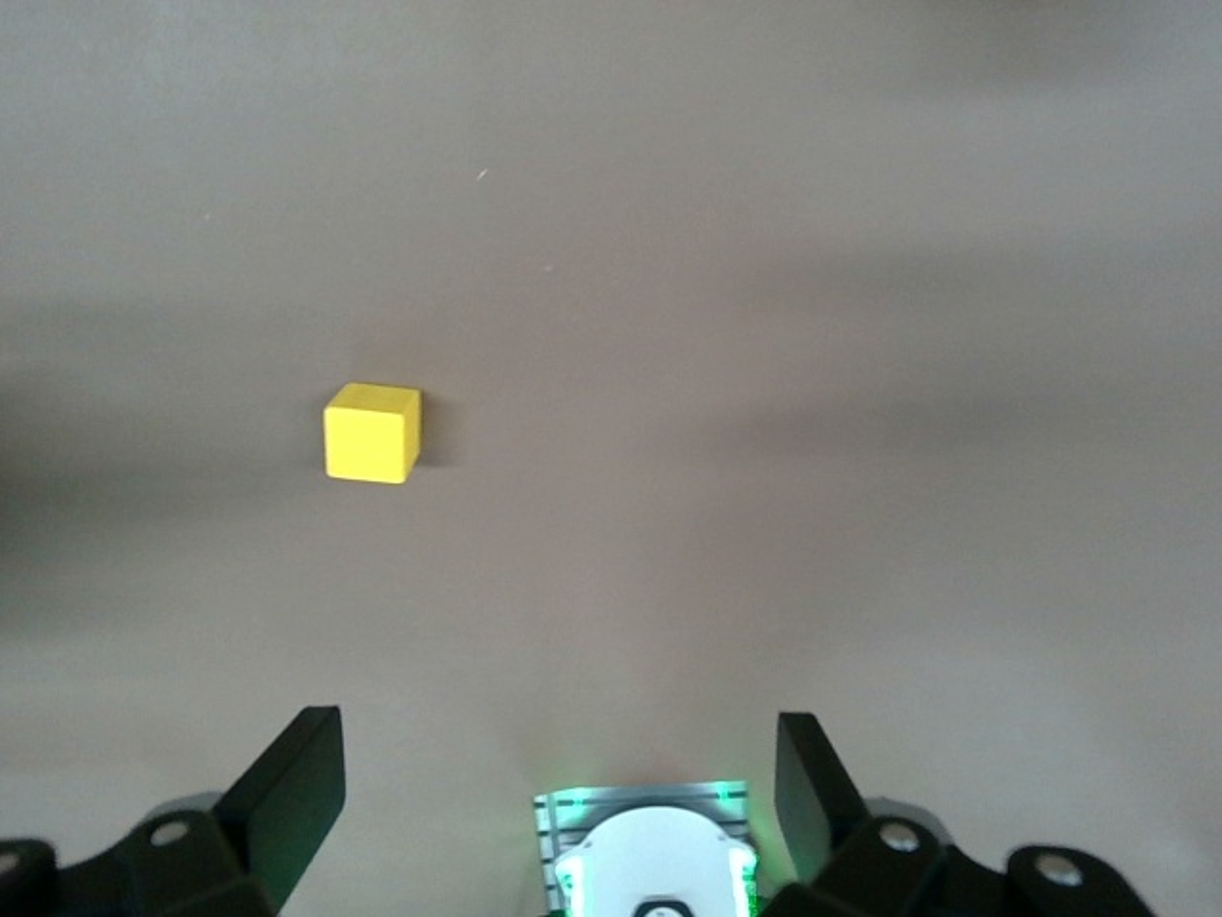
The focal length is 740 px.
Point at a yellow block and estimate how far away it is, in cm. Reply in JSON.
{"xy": [371, 432], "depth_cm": 46.6}
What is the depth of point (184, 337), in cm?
48.9
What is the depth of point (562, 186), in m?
0.455
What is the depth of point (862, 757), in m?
0.664
